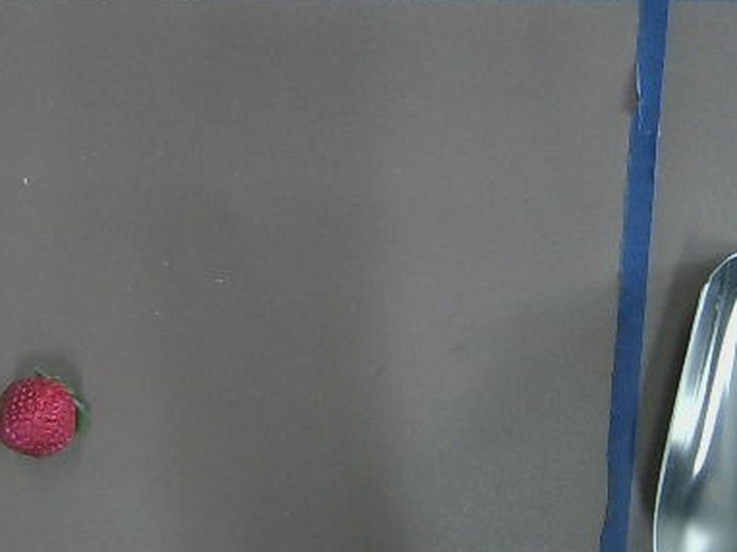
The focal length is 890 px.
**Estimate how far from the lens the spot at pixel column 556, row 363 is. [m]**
0.348 m

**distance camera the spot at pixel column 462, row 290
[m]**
0.347 m

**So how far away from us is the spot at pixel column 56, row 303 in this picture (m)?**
0.359 m

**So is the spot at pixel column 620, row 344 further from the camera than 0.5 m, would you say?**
no

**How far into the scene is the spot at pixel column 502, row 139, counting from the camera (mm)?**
340 mm

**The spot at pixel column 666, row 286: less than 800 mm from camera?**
yes

